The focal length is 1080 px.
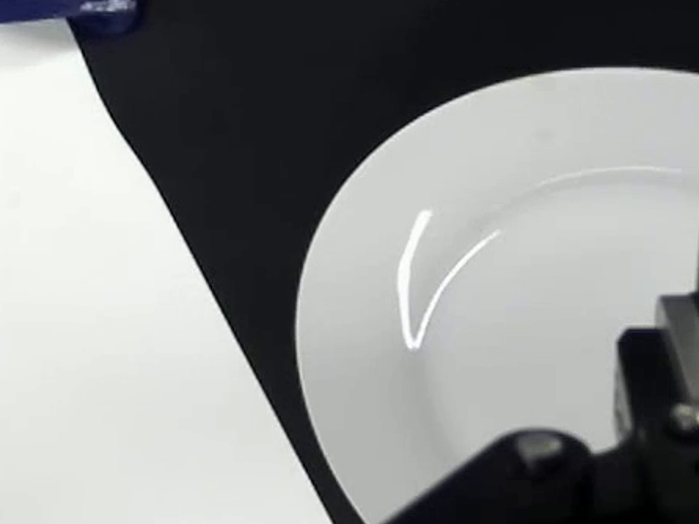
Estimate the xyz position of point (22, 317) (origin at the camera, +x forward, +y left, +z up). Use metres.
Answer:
(0.473, 0.131, -0.023)

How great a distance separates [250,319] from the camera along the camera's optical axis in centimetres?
41.3

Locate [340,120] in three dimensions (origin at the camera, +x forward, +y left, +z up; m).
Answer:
(0.348, 0.002, 0.046)

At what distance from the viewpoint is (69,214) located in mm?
428

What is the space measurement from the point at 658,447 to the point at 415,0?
223 millimetres

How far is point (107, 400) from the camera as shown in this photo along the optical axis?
0.478 meters

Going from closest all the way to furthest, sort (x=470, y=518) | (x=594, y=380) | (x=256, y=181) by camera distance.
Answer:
(x=470, y=518) < (x=594, y=380) < (x=256, y=181)

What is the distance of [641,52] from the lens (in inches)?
11.44

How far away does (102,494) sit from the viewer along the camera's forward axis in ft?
1.692

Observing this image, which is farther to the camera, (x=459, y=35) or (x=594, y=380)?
(x=594, y=380)

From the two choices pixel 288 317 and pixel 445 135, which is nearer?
pixel 445 135

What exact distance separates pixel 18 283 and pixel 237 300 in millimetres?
104

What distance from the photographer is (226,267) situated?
1.327 ft

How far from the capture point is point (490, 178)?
317 millimetres

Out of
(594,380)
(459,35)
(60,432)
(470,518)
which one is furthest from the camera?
(60,432)

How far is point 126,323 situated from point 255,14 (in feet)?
0.514

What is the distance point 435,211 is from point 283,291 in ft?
0.287

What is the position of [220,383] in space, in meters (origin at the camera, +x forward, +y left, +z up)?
(0.441, 0.049, -0.048)

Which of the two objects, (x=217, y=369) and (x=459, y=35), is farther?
(x=217, y=369)

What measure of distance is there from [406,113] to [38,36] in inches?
5.35

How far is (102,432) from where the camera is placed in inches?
19.30

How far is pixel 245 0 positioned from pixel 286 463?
0.195 meters

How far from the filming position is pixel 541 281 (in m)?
0.338
